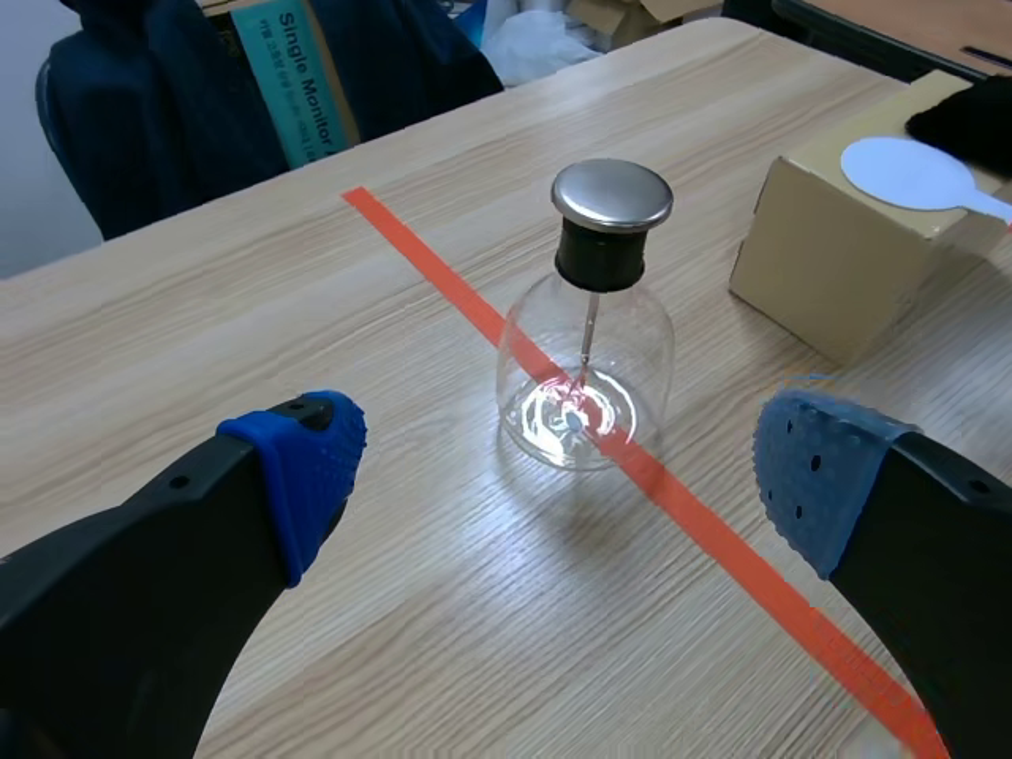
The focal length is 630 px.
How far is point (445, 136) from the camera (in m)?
0.569
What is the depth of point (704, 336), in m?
0.408
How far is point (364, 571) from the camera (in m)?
0.313
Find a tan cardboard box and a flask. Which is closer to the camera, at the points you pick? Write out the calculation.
Tan cardboard box: at (834, 261), depth ~ 35.9 cm
Flask: at (589, 336), depth ~ 28.5 cm
Compare the depths: 28.5 < 35.9
Closer: flask
